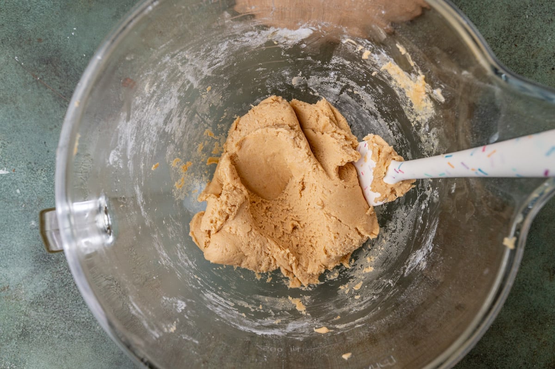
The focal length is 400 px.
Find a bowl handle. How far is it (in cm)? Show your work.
Position in the image: (50, 230)
Edges: (45, 208), (54, 252)
Size in the image = √((54 - 45)² + (252 - 208)²) = 45 px
Physical size ≈ 2.3 cm
Depth = focal length × physical size / size in the image = 400 × 2.3 / 45 = 20.4 cm
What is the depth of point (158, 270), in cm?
22.8
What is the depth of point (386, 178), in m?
0.22
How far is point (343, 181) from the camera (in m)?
0.23
